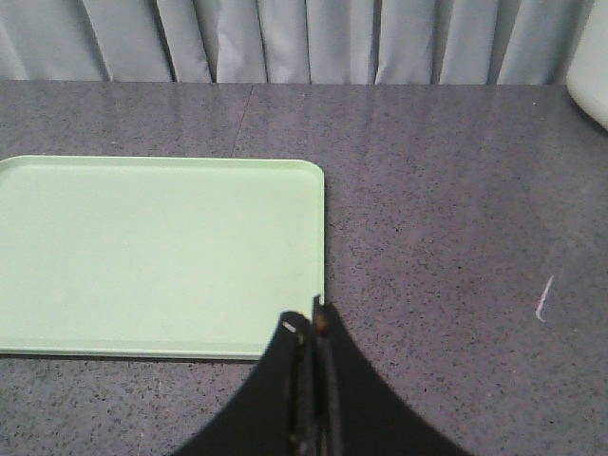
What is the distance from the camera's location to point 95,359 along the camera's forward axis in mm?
343

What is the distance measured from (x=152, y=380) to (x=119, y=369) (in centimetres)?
2.8

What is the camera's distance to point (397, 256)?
0.423 meters

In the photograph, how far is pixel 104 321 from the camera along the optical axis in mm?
366

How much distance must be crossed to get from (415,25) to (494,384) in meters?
0.513

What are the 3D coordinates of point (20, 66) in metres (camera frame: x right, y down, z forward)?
(-0.442, -0.236, 0.744)

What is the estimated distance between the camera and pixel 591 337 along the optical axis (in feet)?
1.155

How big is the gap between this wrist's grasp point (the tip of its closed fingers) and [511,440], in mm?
244

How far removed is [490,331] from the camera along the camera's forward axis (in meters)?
0.358

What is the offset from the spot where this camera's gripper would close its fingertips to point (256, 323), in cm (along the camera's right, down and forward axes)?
(-3.7, 5.1, 24.6)

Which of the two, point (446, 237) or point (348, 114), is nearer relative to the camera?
point (446, 237)

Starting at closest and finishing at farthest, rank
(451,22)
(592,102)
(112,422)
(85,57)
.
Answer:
(112,422) < (592,102) < (451,22) < (85,57)

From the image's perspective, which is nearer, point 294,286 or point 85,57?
point 294,286

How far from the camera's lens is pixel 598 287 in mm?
391

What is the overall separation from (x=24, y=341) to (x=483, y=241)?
0.392m

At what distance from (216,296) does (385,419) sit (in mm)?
329

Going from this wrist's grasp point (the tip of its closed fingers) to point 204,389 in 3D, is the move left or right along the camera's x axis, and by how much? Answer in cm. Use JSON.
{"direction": "left", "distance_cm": 6.9}

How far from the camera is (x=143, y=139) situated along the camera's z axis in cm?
59.6

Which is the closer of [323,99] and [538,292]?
[538,292]

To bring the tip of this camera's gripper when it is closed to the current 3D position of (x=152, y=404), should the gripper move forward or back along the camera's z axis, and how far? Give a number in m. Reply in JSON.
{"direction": "forward", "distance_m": 0.199}

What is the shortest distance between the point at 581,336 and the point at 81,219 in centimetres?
44.7

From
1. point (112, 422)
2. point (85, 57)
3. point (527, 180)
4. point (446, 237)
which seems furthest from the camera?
point (85, 57)

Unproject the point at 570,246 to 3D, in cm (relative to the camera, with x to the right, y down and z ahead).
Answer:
(24.6, 2.7, 43.1)

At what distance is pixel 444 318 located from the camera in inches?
14.48

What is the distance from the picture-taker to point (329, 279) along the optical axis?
402 mm

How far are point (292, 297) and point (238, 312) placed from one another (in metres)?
0.044

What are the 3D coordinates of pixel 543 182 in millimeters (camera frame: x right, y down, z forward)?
(263, -37, 512)
